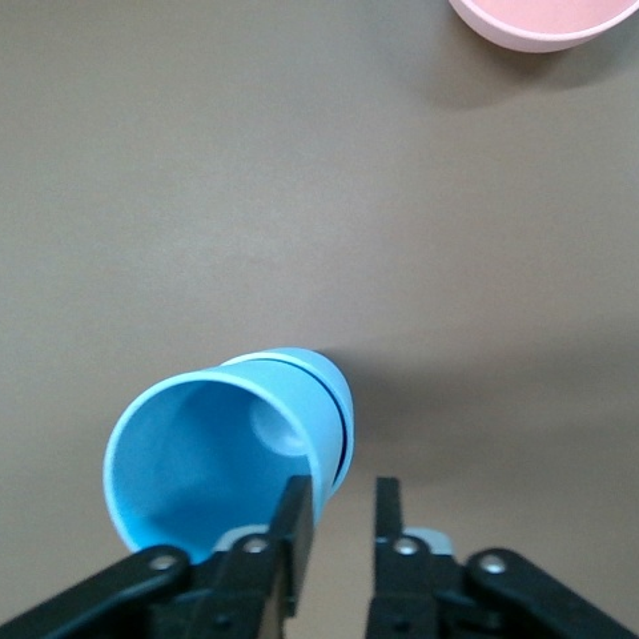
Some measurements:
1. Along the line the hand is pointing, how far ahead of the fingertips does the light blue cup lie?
84 millimetres
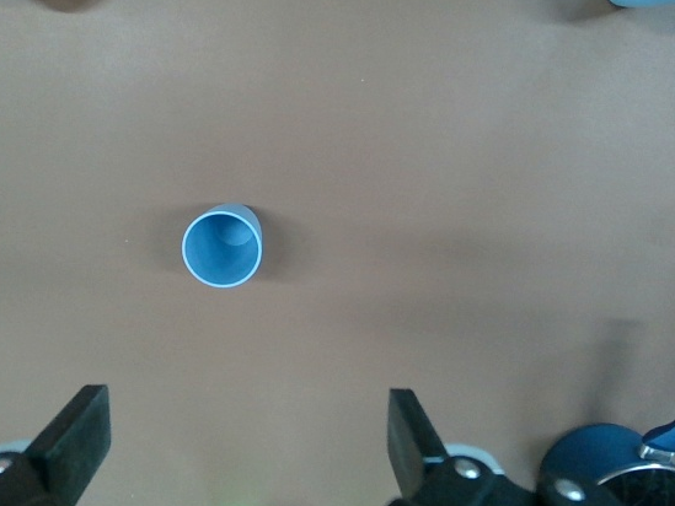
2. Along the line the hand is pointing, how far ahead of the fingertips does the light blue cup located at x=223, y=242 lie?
411 millimetres
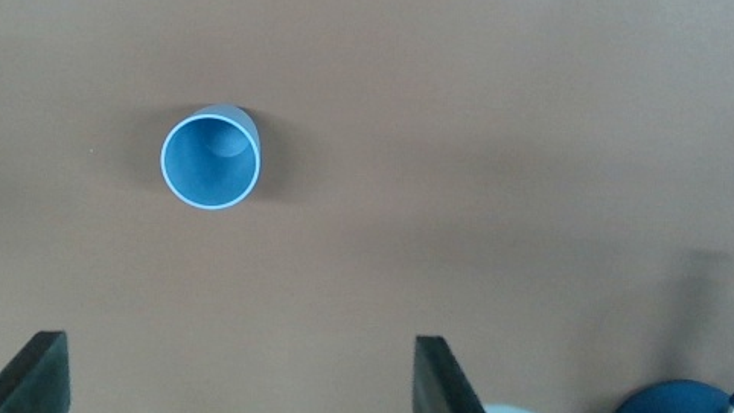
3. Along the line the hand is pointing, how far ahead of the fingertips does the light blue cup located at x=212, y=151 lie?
411 millimetres
